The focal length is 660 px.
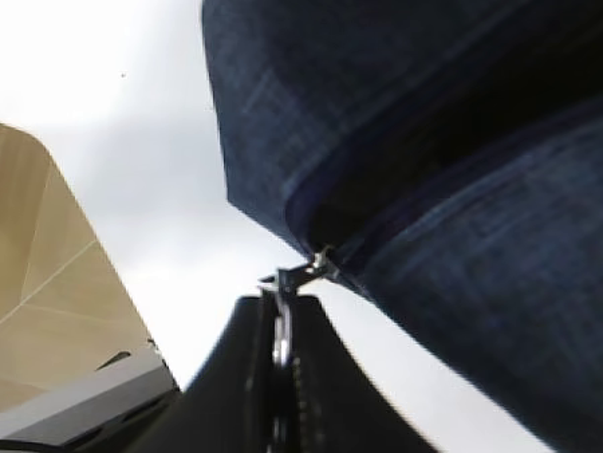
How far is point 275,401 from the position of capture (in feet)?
0.334

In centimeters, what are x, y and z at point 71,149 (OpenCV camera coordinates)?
(-13.3, -4.5, 37.7)

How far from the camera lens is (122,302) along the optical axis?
1.260m

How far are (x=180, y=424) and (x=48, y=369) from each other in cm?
136.1

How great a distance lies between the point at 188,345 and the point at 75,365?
105.8 cm

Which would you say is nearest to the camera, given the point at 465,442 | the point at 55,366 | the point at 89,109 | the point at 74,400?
the point at 465,442

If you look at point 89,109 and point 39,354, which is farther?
point 39,354

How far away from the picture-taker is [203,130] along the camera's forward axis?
13.66 inches

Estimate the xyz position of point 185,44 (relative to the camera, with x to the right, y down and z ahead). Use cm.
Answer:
(-6.4, -10.1, 36.0)

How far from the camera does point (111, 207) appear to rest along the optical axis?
36.0cm

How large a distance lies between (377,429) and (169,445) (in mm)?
23

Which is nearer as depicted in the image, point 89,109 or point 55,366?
point 89,109

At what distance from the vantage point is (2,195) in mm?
1428

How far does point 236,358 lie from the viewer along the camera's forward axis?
0.092 meters

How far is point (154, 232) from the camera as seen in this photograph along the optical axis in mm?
347

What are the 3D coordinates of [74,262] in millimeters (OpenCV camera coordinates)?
(-459, 71, 1323)

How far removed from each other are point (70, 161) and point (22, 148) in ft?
3.811

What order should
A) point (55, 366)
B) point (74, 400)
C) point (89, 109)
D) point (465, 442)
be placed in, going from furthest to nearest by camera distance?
point (55, 366)
point (74, 400)
point (89, 109)
point (465, 442)

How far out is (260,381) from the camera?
0.088m

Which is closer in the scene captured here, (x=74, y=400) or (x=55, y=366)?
(x=74, y=400)

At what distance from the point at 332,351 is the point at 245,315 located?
17 millimetres

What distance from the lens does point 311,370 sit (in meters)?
0.089

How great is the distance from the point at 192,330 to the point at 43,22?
221 millimetres
